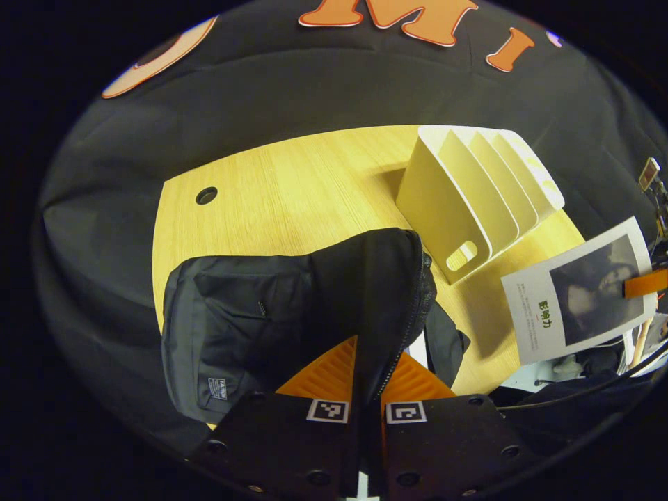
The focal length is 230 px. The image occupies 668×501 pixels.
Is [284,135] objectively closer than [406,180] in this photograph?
No

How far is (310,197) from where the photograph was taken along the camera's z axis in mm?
458

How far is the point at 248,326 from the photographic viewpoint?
286 mm

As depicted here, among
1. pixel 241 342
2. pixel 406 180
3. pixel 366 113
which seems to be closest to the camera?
pixel 241 342

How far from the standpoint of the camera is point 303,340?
0.926 feet

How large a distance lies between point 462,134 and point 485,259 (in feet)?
0.922

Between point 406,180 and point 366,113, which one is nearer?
point 406,180

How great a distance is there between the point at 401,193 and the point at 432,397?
418mm

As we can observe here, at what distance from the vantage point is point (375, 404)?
7.2 cm

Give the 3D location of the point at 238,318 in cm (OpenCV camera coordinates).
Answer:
(-14.1, 10.9, 28.8)

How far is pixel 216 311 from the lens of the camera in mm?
286

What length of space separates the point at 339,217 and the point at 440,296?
0.850 feet

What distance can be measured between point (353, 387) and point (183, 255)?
0.457m

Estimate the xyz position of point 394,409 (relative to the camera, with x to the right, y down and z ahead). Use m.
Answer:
(0.020, 0.069, 0.062)

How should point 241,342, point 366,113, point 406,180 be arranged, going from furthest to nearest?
1. point 366,113
2. point 406,180
3. point 241,342

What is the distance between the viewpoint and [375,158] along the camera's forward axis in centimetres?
52.7

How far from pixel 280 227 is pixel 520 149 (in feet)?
1.834

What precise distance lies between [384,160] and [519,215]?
362 mm

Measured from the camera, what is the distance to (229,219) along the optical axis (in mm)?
434

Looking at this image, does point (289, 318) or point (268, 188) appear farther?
point (268, 188)

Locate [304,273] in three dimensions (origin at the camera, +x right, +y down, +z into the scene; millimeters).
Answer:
(-42, 37, 309)

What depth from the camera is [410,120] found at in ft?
1.954

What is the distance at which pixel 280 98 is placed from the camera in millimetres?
394
